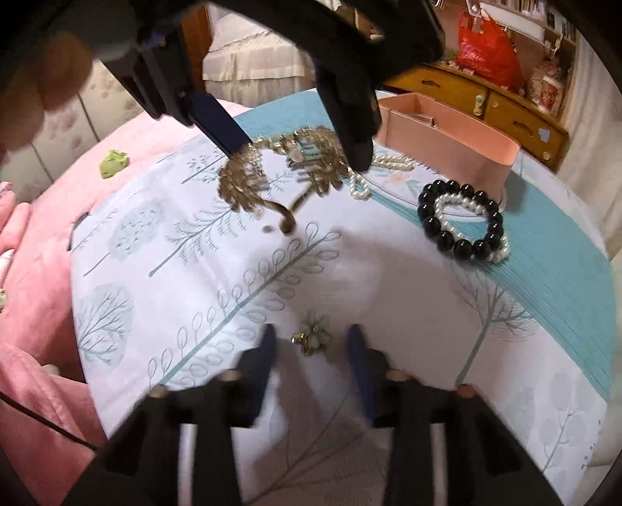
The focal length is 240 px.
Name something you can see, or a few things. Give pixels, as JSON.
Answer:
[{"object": "wooden dresser", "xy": [502, 113]}]

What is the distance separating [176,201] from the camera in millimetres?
216

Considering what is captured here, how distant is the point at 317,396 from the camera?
0.112 metres

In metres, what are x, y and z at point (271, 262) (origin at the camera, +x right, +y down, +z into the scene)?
(-0.028, -0.004, 0.161)

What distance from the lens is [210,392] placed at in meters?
0.067

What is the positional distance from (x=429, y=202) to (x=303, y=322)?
0.138 meters

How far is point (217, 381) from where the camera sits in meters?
0.073

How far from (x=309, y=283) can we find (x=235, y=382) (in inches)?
3.38

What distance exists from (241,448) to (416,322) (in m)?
0.122

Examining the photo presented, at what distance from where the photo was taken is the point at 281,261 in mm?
161

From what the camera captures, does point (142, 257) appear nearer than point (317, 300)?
No

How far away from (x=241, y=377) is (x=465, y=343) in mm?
126

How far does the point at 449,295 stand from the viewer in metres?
0.138

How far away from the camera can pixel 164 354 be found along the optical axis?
12.7 centimetres

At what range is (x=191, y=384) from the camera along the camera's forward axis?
0.382 feet

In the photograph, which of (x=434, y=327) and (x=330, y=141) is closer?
(x=330, y=141)

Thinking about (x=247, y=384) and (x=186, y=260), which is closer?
(x=247, y=384)

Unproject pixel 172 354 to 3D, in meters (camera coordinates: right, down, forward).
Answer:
(-0.090, 0.055, 0.127)
